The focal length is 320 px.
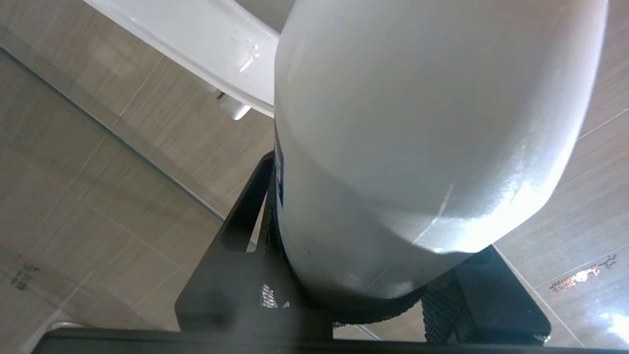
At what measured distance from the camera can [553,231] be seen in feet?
2.294

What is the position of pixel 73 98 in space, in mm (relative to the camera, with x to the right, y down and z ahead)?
(-431, -140, 554)

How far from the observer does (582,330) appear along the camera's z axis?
883 mm

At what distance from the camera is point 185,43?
234mm

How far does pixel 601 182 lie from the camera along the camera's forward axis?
0.641 m

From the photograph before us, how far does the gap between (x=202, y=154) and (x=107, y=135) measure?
174 mm

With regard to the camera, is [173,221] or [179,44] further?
[173,221]

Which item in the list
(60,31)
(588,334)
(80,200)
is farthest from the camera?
(588,334)

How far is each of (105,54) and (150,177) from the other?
0.758 feet

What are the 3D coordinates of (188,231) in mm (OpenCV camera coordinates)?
(-280, 119, 688)

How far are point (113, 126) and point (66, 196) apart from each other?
199 mm

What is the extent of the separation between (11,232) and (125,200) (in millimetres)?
277

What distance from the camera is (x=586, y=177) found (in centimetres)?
63.5

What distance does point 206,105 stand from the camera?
0.574m

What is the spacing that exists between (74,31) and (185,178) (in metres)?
0.300

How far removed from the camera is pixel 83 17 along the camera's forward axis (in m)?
0.498

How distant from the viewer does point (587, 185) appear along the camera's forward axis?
64.5 cm

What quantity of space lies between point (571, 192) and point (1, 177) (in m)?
1.156

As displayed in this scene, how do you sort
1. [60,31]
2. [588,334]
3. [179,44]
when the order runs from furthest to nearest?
1. [588,334]
2. [60,31]
3. [179,44]

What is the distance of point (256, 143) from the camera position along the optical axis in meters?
0.615

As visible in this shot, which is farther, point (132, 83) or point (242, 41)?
point (132, 83)

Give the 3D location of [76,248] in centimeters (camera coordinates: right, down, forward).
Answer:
(-53.9, 16.1, 70.0)

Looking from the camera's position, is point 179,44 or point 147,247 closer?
point 179,44
